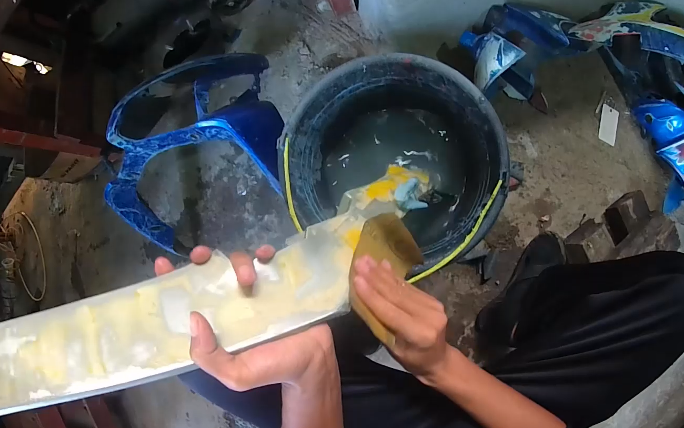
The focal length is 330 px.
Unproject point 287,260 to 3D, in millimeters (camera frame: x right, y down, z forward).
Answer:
(-46, 39, 271)

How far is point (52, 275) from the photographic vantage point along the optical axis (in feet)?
3.204

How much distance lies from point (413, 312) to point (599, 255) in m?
0.495

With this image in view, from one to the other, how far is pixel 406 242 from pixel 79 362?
1.030 ft

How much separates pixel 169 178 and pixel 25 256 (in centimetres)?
108.0

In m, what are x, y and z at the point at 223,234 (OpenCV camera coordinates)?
(-0.303, 0.047, 0.791)

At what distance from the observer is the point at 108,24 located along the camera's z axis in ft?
2.019

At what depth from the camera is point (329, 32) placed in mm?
738

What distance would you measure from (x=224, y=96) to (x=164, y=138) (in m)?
0.375

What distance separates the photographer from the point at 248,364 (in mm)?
197

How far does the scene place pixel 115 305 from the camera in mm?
199

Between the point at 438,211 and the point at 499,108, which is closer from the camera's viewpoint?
the point at 438,211

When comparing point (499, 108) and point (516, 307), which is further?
point (499, 108)

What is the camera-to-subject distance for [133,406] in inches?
31.57

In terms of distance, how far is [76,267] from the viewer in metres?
0.935

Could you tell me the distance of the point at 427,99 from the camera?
1.820 feet

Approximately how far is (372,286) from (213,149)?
0.674 metres

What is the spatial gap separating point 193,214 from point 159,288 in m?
0.645

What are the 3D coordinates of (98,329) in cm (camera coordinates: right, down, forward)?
(-18.1, 7.9, 17.8)

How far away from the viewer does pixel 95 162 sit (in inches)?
31.51
